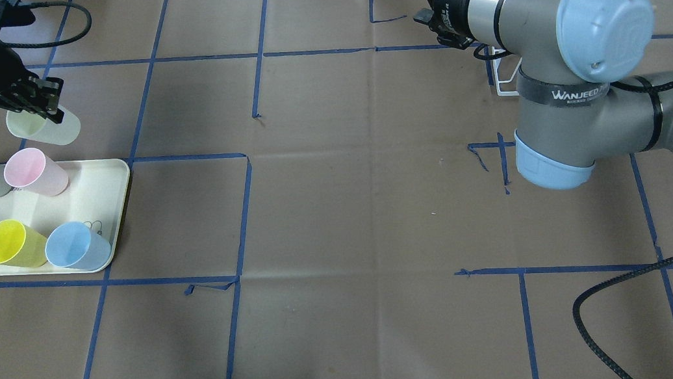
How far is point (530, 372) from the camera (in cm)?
71.3
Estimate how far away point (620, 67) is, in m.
0.36
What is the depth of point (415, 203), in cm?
83.7
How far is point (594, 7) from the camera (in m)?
0.34
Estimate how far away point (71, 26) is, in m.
1.06
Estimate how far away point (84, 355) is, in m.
0.76
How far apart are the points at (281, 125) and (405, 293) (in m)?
0.41
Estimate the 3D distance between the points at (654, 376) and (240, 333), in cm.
66.4
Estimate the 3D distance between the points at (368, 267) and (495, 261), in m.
0.22
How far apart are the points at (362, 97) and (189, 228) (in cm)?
42.0
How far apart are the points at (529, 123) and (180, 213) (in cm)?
67.5
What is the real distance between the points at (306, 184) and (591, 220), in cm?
51.9
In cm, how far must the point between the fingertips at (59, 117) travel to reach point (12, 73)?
14.1
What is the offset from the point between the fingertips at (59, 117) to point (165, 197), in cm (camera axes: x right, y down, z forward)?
10.8, 13.9, 14.3
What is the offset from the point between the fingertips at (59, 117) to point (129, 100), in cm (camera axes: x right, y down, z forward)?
-1.1, -5.8, 23.8
